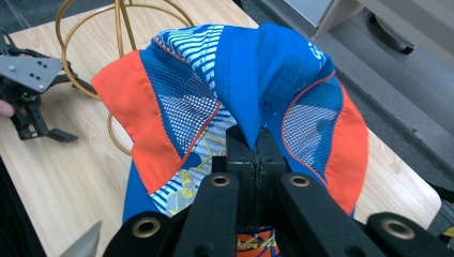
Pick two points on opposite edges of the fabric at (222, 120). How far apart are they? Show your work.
Actual size ≈ 14.3 cm
Edge pixels: (121, 123), (360, 116)
Apparent size = sqrt((360 - 121)^2 + (123 - 116)^2) = 239 px
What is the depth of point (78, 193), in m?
0.359
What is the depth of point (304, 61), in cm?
11.3
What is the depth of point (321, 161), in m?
0.125
